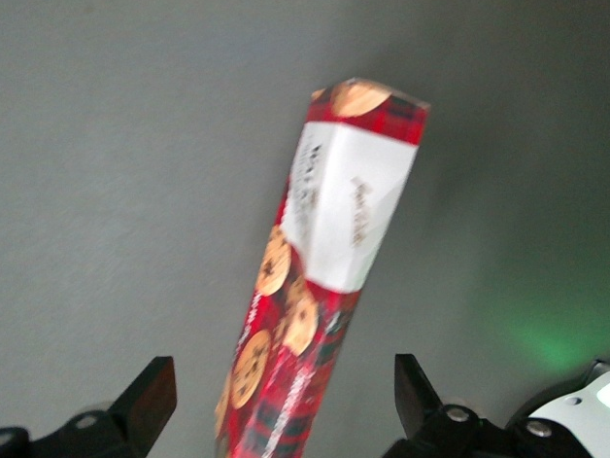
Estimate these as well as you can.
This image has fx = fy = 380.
Of the two, the surface at (397, 429) and the red cookie box at (321, 279), the one nearest the camera is the red cookie box at (321, 279).
The distance from the surface at (175, 148) to the red cookie box at (321, 279) is 13 cm.
From the viewpoint of this photo, the surface at (175, 148) is 23 cm away.
Judging by eye, the surface at (169, 189) is 24 cm from the camera.
The surface at (210, 372) has a depth from the camera of 27 cm.
